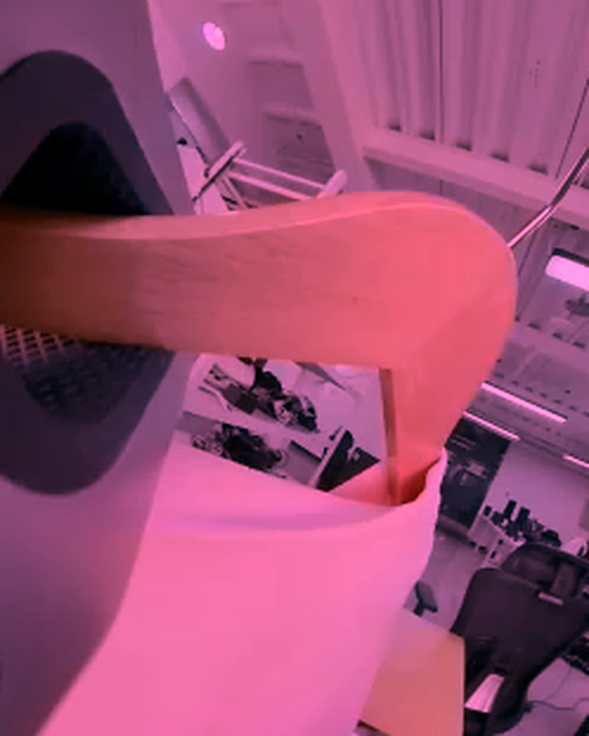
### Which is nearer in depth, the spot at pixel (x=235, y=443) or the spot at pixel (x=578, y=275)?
the spot at pixel (x=578, y=275)

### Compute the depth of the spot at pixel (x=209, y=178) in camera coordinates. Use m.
1.44 m

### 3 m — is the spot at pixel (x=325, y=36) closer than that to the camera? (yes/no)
yes

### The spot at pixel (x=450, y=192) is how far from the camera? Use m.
2.05 m

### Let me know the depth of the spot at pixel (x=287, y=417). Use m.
2.19 m

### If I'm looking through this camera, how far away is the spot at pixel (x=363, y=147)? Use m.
1.98 m

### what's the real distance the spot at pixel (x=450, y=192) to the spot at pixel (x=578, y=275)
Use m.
1.03 m

